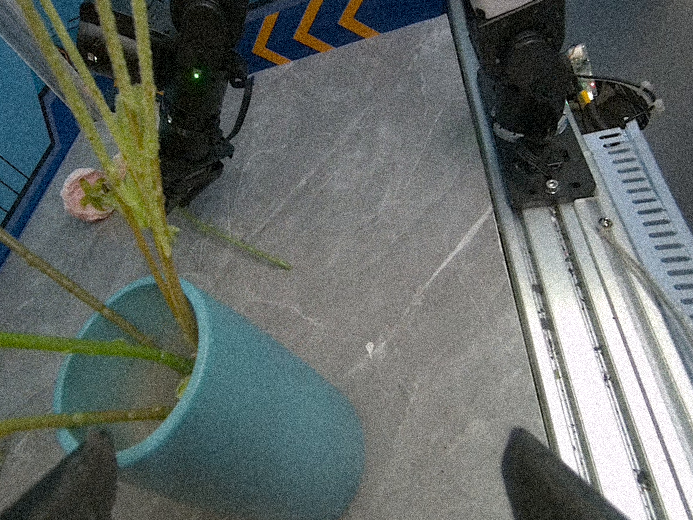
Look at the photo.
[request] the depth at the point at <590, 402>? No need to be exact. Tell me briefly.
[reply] 30 cm from the camera.
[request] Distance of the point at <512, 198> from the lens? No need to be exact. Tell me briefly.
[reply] Depth: 39 cm.
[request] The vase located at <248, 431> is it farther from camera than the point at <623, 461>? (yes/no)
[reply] No.
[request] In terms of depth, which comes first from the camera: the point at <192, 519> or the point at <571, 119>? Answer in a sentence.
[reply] The nearer one is the point at <192, 519>.
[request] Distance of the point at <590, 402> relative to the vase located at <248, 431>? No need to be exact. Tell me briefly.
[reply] 25 cm or so.
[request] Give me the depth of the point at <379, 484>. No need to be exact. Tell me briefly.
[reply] Depth: 31 cm.
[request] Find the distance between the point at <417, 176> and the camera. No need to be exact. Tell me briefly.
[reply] Estimated at 44 cm.
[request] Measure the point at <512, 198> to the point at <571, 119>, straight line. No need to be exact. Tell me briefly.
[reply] Straight line: 11 cm.
